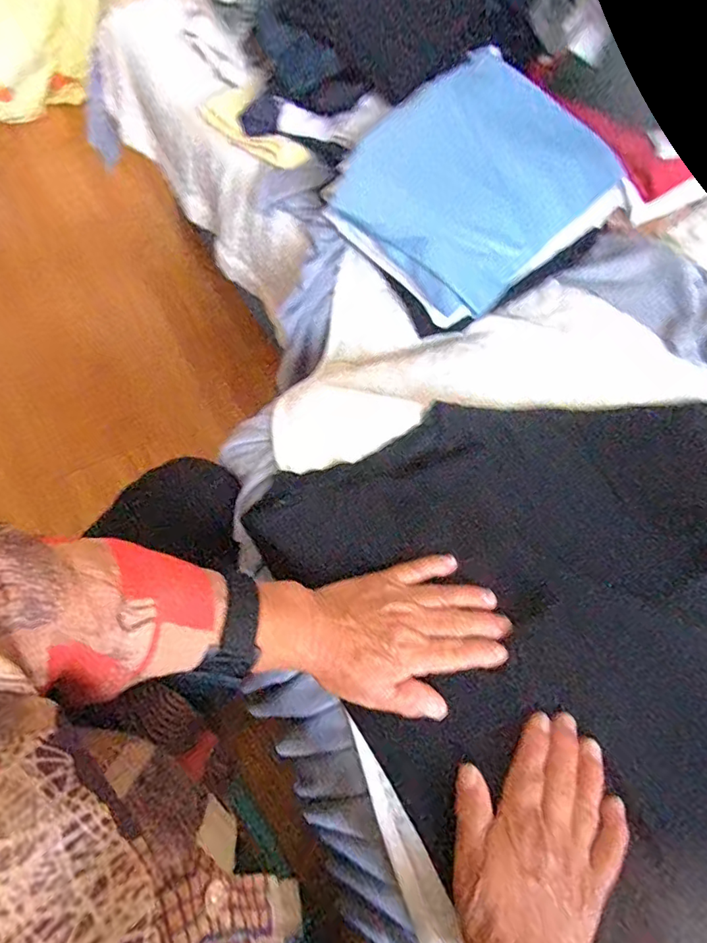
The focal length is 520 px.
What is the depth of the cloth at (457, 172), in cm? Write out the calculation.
Edges: (387, 273), (558, 104)
True size ~ 24.8 cm
Apparent size = sqrt((558 - 387)**2 + (273 - 104)**2) = 240 px
Distance = focal length * true size / apparent size = 520 * 24.8 / 240 = 53.7 cm
